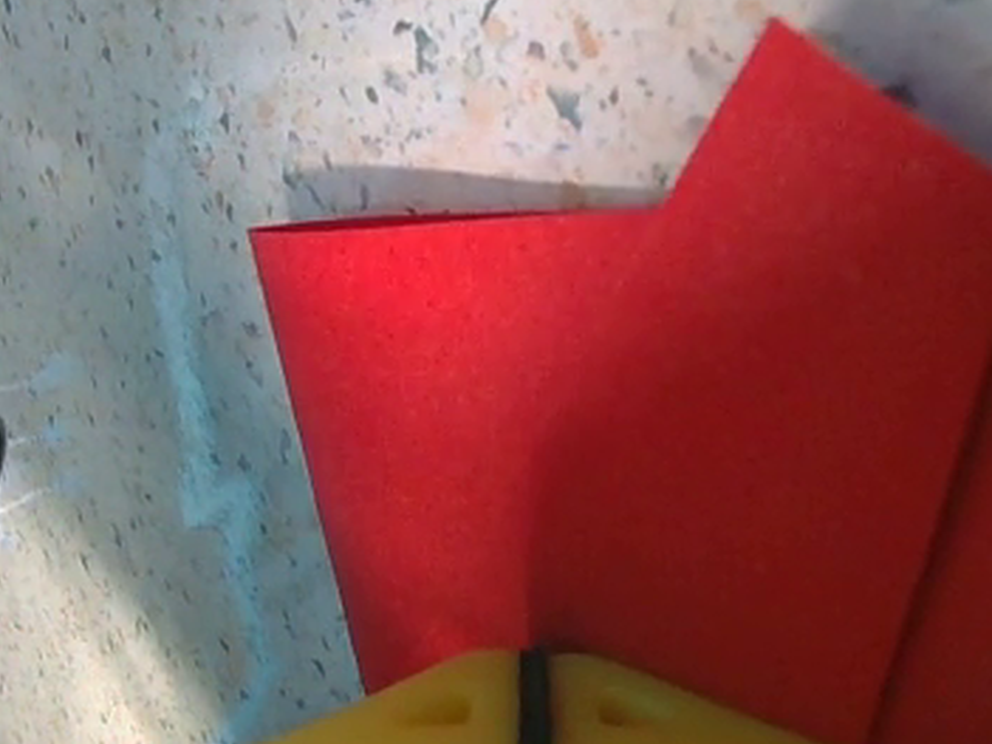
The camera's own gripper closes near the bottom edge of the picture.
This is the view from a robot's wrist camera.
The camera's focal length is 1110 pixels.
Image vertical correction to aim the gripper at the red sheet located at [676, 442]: Up.
